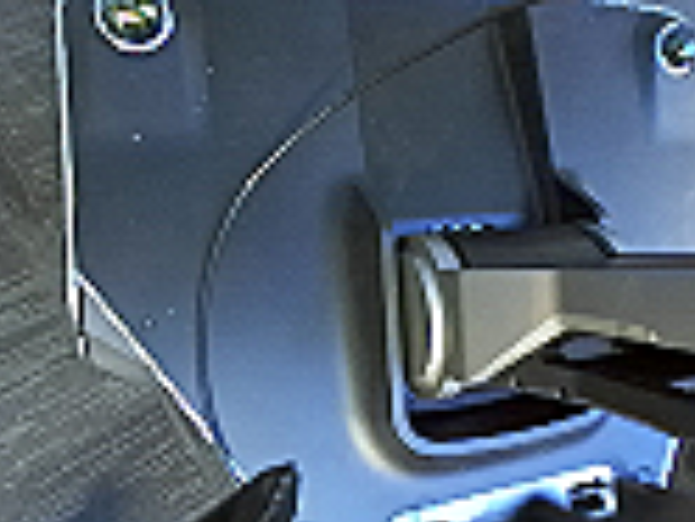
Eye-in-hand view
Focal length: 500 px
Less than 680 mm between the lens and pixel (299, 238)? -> yes
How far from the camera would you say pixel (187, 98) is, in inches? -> About 15.4 in.
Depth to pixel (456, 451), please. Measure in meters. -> I'd estimate 0.415 m.
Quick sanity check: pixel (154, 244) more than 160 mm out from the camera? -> yes
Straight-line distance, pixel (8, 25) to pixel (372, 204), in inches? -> It comes to 18.4 in.
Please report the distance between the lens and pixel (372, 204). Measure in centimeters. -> 42.9 cm from the camera.
